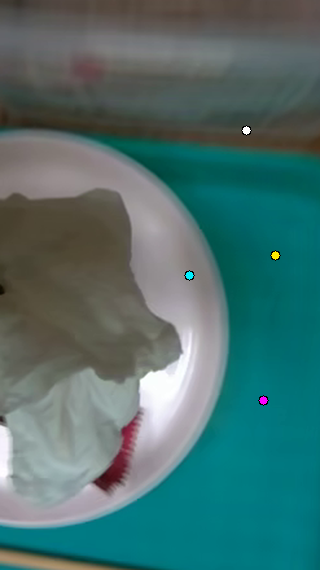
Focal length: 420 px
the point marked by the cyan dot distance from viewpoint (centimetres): 19.2
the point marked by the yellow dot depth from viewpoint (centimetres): 21.3
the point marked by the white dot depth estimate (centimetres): 20.9
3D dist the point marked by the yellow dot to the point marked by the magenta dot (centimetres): 7.2
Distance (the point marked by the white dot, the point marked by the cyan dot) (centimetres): 7.7
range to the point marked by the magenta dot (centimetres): 21.1
